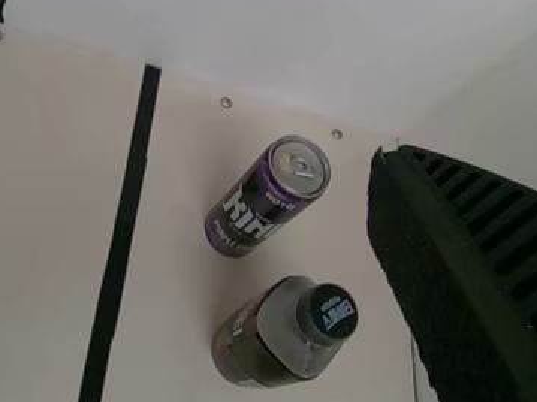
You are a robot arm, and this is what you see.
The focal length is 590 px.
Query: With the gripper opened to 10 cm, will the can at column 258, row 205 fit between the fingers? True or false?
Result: true
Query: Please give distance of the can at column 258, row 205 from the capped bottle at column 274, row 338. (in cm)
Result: It comes to 10.8 cm.
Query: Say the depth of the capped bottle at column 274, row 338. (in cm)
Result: Looks like 42.2 cm.
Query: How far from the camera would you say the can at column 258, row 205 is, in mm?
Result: Maybe 485 mm.
